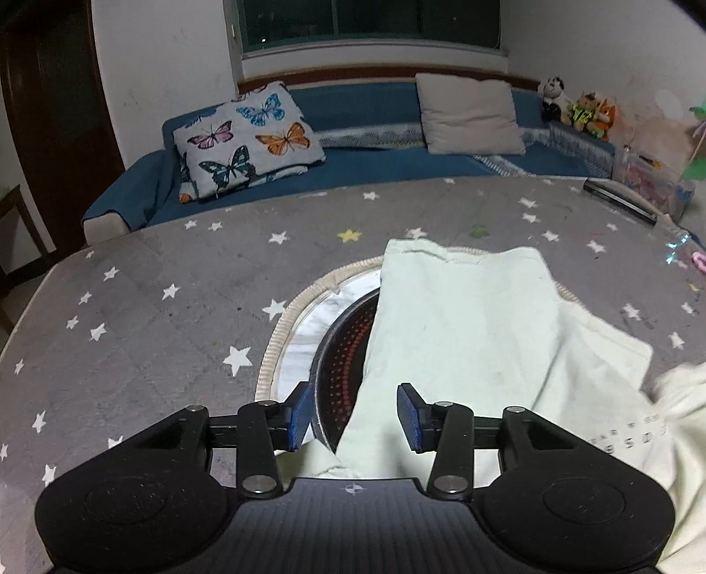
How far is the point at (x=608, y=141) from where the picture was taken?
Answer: about 1.289m
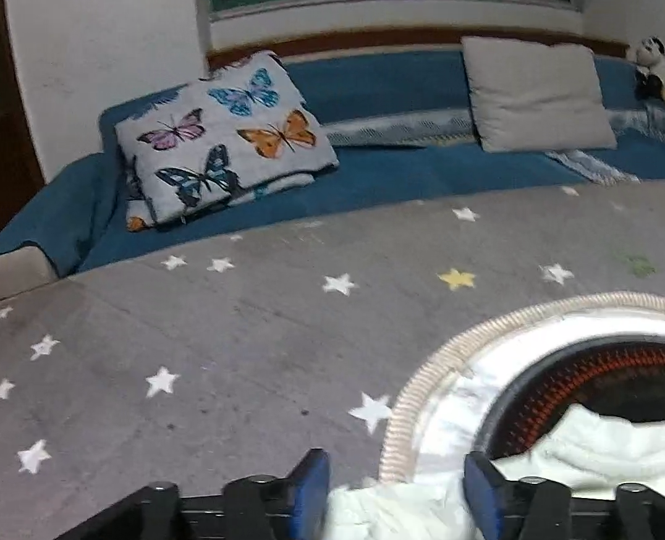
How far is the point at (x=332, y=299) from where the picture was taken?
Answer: about 0.314m
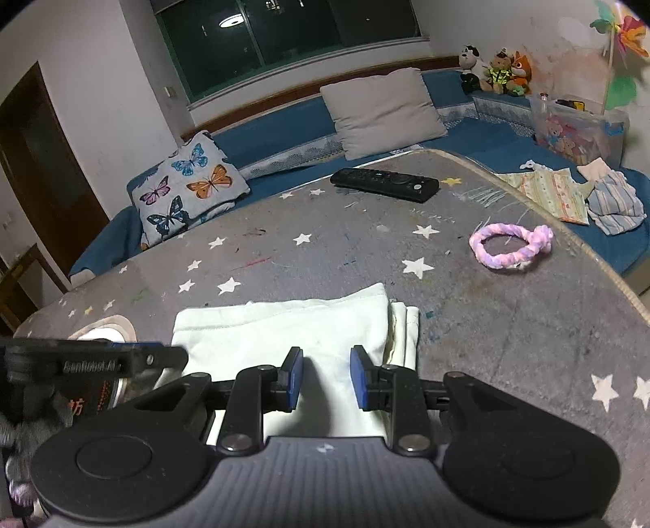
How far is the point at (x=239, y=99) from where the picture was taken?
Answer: about 1.996m
